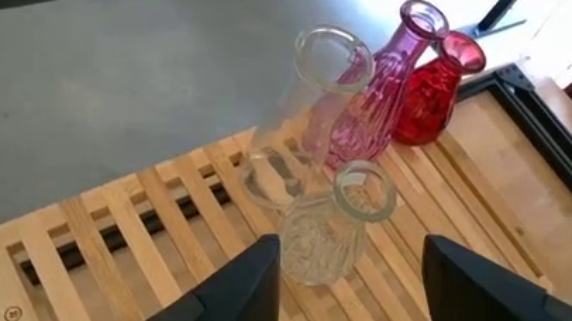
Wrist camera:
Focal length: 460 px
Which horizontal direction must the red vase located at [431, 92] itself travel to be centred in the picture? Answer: Left
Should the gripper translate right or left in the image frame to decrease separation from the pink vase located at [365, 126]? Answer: Right
